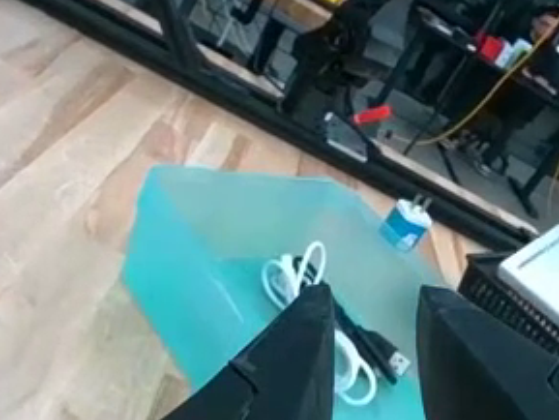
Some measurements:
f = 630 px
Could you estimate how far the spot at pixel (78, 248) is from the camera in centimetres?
37.9 centimetres
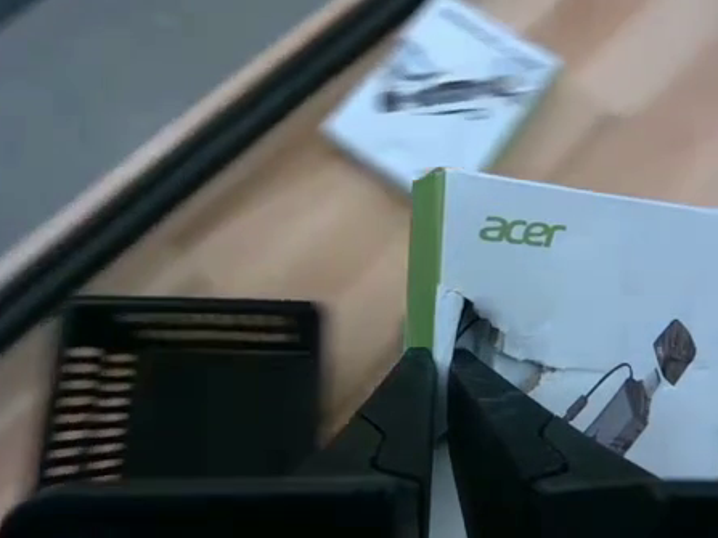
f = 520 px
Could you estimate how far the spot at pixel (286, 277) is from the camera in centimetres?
27.6 centimetres
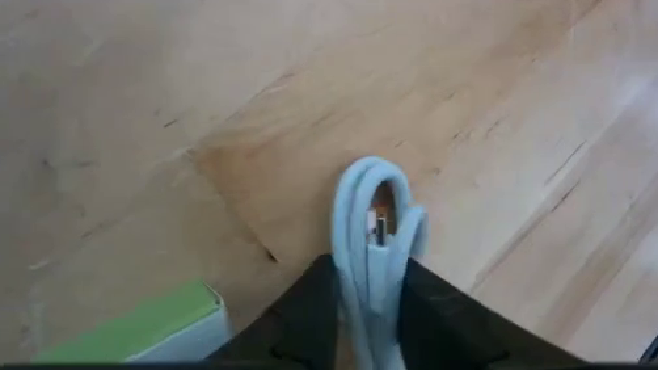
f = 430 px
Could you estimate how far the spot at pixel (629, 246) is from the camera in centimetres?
17.6 centimetres
